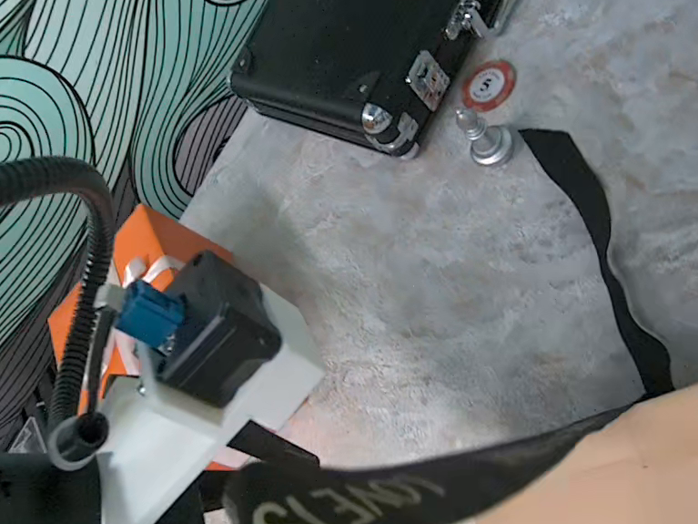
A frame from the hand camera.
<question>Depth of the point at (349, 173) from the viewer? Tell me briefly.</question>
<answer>The point at (349, 173) is at a depth of 521 mm.</answer>
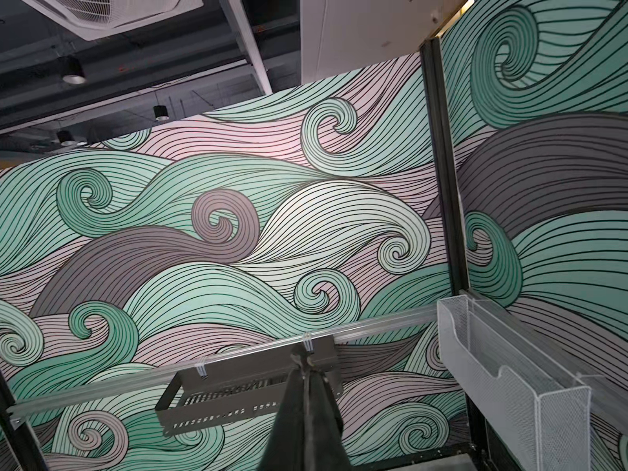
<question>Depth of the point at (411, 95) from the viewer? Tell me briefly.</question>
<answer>The point at (411, 95) is at a depth of 604 mm.</answer>
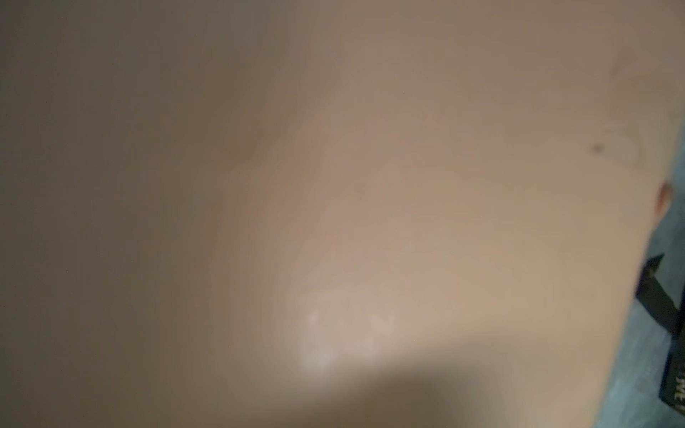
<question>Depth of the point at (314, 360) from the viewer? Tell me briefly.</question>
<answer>The point at (314, 360) is at a depth of 106 mm.</answer>
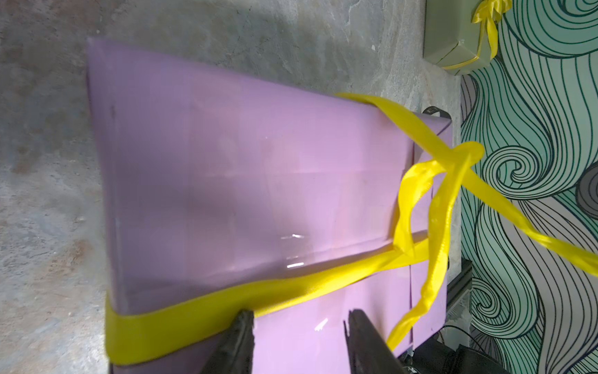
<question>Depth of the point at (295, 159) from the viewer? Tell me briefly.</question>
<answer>The point at (295, 159) is at a depth of 109 mm.</answer>
